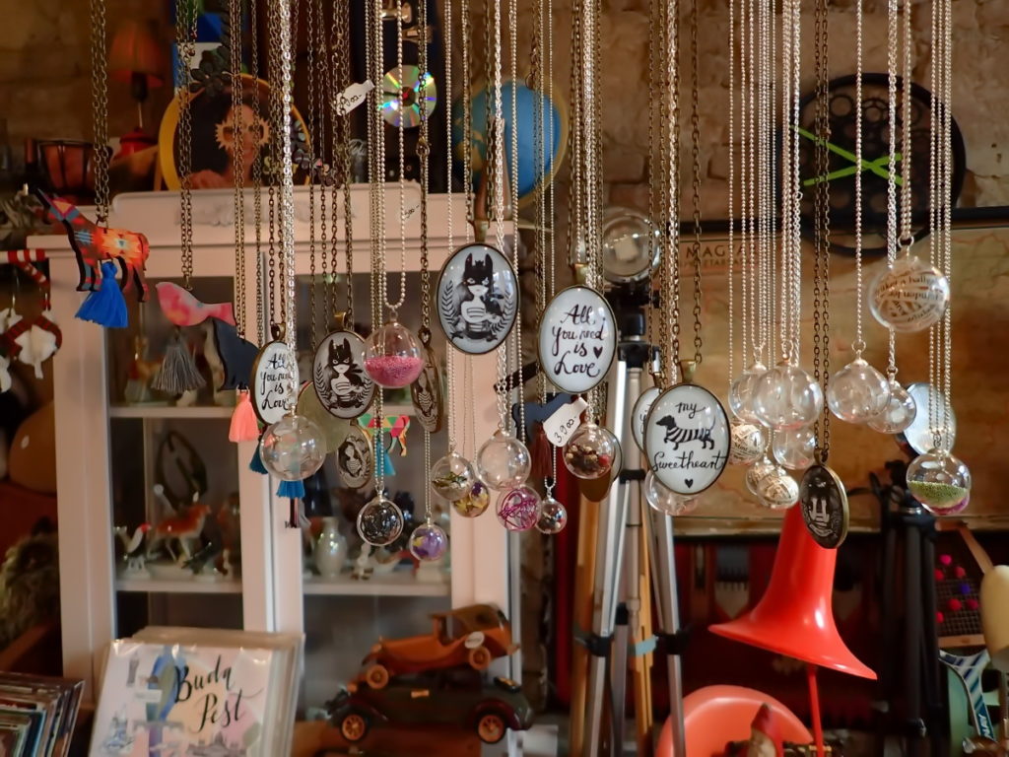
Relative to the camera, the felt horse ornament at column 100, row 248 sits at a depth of 506 millimeters.
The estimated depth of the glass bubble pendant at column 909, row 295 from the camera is 466 millimeters.
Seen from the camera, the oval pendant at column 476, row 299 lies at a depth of 427 millimeters.
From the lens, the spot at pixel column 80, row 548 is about 734 millimeters away.
